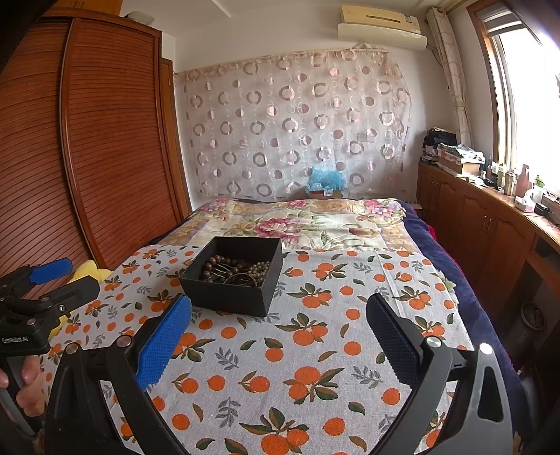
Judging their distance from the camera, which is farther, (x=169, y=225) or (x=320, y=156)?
(x=320, y=156)

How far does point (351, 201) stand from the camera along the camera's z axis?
1381 mm

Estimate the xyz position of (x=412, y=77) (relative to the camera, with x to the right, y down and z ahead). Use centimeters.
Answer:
(130.3, -154.7, 135.9)

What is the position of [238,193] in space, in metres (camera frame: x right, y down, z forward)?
(-0.431, -0.461, 2.252)

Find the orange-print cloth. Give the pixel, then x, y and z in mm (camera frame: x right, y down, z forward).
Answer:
(315, 350), at (44, 136, 229)

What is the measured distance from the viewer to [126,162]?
0.87 metres

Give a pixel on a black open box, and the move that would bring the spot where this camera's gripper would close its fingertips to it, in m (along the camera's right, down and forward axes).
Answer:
(228, 296), offset (-0.069, 0.044, 0.147)

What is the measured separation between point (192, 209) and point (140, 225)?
1425 mm

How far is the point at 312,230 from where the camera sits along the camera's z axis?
1120 millimetres

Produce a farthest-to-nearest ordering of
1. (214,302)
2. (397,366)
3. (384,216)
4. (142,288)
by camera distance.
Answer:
(384,216) > (142,288) > (214,302) > (397,366)

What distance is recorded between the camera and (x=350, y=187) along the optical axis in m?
2.02

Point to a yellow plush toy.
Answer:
(88,271)

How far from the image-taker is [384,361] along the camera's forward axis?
0.20m

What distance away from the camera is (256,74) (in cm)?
164.6

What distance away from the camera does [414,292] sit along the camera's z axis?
285mm

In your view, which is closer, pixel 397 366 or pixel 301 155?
pixel 397 366

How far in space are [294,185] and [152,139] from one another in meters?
1.43

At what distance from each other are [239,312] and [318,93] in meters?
2.03

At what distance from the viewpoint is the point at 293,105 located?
1.76m

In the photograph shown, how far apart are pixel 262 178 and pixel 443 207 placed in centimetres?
173.9
